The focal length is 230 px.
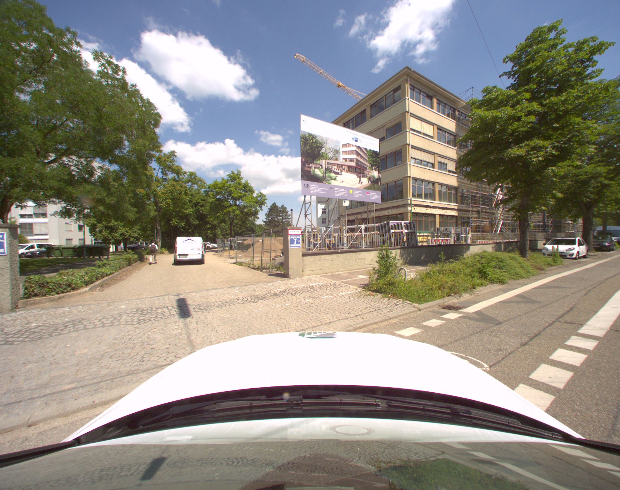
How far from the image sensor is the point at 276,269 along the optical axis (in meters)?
11.1

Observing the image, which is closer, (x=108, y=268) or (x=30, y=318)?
(x=30, y=318)

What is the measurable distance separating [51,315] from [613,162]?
32038 mm

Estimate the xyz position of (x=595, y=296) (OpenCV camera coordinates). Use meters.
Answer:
(6.82, 1.27, 5.64)

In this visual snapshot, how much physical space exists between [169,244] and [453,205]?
43.0 meters

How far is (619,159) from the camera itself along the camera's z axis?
16311 mm

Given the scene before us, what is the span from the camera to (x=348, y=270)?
1051 cm

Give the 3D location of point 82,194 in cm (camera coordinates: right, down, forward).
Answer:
(-1082, -226, 1080)

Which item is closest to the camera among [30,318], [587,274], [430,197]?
[30,318]

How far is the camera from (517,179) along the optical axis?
11260 millimetres

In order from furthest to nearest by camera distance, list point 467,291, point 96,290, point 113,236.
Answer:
point 113,236
point 96,290
point 467,291

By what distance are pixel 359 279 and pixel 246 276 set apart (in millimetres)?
4593

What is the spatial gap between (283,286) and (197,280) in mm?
3880

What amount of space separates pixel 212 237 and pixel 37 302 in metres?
60.1

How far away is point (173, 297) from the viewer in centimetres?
638

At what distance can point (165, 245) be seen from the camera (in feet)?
109

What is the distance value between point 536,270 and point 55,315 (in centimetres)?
1571

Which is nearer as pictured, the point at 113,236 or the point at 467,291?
the point at 467,291

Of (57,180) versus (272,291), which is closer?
(272,291)

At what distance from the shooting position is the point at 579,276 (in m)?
8.25

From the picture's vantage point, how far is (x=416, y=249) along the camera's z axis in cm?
1280

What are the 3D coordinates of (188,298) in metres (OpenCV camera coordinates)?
(-3.38, 1.46, 6.21)

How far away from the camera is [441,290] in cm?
667
